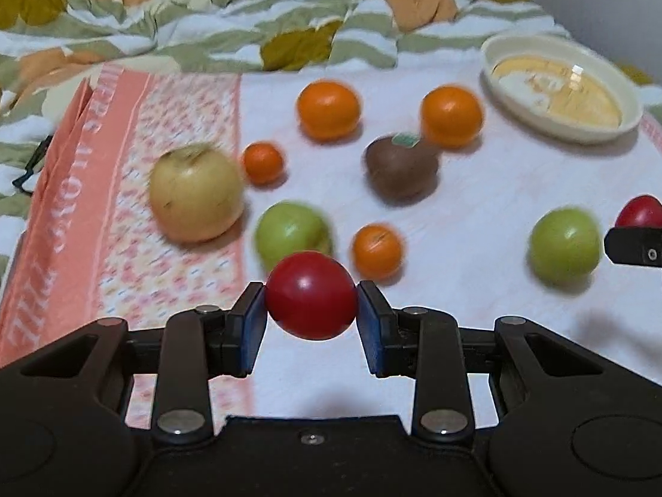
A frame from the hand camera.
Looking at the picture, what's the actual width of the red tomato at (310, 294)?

3.1 centimeters

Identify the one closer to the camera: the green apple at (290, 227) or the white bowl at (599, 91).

the green apple

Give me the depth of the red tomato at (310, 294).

13.9 centimeters

